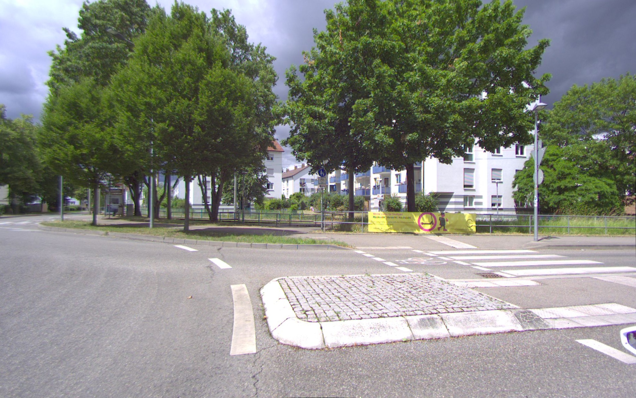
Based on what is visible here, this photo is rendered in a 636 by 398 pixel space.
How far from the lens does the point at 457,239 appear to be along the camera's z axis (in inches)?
499

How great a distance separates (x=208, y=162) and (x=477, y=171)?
99.1 ft

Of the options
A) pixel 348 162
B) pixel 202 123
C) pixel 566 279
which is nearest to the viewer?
pixel 566 279

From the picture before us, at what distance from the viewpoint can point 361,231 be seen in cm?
1525

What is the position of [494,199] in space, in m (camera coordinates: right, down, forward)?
(16.67, -0.17, 31.25)

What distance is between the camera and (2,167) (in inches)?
2097

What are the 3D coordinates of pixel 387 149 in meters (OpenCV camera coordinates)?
(2.83, -2.13, 13.84)

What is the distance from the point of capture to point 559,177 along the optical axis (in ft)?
96.2

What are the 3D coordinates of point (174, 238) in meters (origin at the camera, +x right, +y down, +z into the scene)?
(-5.13, 1.26, 11.50)

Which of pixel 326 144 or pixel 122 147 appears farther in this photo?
pixel 326 144

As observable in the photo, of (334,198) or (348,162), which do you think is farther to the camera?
(334,198)

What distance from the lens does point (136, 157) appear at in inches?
488

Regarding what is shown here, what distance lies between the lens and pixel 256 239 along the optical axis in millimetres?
11204

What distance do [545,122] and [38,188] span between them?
285 ft

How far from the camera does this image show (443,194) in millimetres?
33796

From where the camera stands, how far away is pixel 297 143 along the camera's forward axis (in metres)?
16.2

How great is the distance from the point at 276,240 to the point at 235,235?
2.44 m

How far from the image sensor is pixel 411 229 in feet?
48.1

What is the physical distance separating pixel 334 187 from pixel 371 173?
1555cm

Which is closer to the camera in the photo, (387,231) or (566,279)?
(566,279)

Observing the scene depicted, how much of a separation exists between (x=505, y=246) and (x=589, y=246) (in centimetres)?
333

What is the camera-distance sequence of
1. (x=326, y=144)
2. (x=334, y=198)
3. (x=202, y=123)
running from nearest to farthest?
(x=202, y=123) < (x=326, y=144) < (x=334, y=198)

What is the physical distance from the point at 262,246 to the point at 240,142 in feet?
16.2
